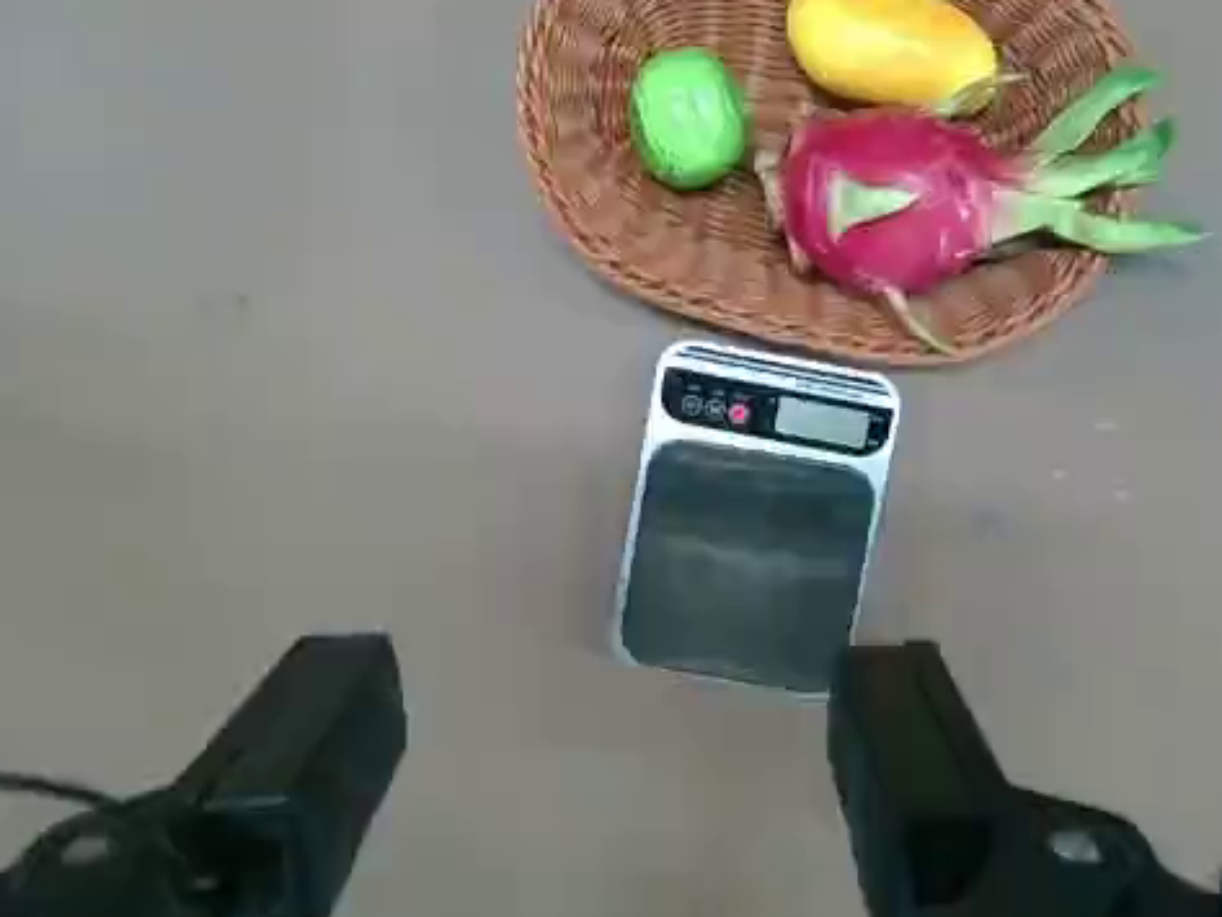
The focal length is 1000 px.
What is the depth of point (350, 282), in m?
0.62
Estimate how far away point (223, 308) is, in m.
0.63
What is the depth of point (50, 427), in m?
0.64
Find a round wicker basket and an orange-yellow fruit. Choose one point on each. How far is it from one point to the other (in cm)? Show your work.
Round wicker basket: pixel (605, 14), depth ≈ 57.7 cm
Orange-yellow fruit: pixel (890, 47), depth ≈ 53.5 cm
Gap across the image ≈ 15.9 cm
Depth gap = 57.7 − 53.5 = 4.2 cm
Total distance = √(gap across the image² + depth gap²) = √(15.9² + 4.2²) = 16.4 cm
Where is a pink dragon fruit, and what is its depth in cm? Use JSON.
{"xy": [890, 200], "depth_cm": 47.5}
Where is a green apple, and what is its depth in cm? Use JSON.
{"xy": [691, 114], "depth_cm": 52.5}
